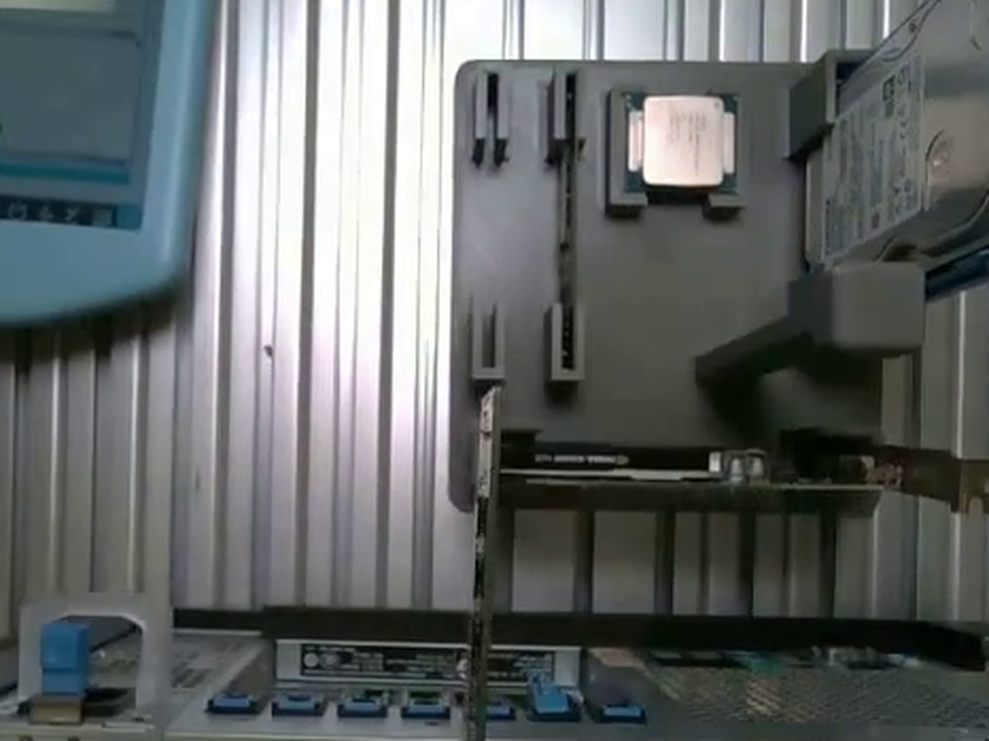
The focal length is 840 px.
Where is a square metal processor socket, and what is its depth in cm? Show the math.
Pixel: (684, 134)
Opposite edges: (629, 143), (735, 143)
Size in pixels = 735 − 629 = 106 px
True size ≈ 5.0 cm
Depth = focal length × true size ÷ size in pixels = 840 × 5.0 ÷ 106 = 39.6 cm
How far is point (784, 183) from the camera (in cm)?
40.0
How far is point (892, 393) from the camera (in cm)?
40.8
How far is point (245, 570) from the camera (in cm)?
41.1
